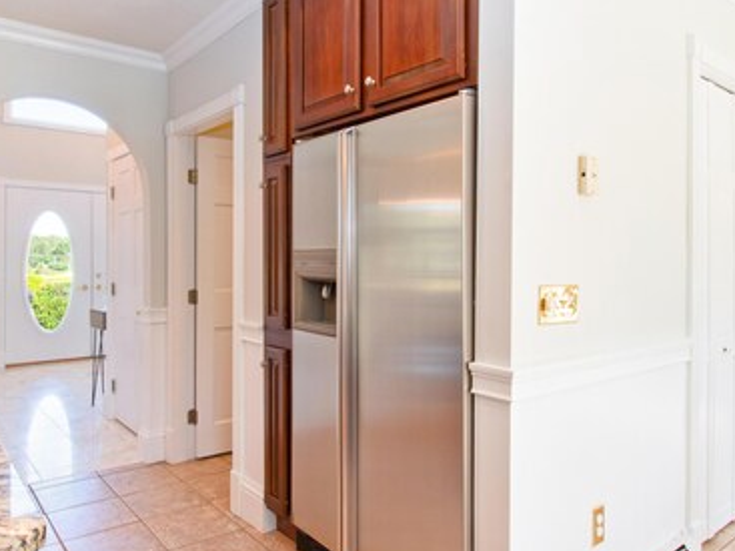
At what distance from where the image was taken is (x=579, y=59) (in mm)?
1876

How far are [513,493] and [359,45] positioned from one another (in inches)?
61.1

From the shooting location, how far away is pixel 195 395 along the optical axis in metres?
3.62

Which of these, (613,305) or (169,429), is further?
(169,429)

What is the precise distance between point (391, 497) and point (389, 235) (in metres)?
0.88

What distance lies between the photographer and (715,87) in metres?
2.68

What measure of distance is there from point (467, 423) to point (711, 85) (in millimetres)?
1931

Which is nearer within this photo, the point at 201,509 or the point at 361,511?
the point at 361,511

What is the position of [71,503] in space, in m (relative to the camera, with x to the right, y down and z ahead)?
(-1.51, 1.16, 2.94)

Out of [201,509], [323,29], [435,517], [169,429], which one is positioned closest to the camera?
[435,517]

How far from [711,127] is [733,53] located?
0.40 meters

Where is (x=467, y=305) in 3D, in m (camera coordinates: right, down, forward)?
(0.29, 0.09, 1.76)

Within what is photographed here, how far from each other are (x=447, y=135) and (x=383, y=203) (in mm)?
332

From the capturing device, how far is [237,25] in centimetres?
288

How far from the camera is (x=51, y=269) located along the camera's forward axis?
258 inches

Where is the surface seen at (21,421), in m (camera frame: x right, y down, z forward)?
(-2.63, 1.10, 4.34)

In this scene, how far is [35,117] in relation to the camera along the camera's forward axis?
6.38 metres

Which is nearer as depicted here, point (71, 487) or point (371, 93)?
point (371, 93)

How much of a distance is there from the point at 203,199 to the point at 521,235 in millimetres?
2417

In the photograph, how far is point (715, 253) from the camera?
269 cm

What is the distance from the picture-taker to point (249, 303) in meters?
2.83

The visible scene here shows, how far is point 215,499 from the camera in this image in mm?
3040

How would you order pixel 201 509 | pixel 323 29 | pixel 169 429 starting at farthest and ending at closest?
1. pixel 169 429
2. pixel 201 509
3. pixel 323 29
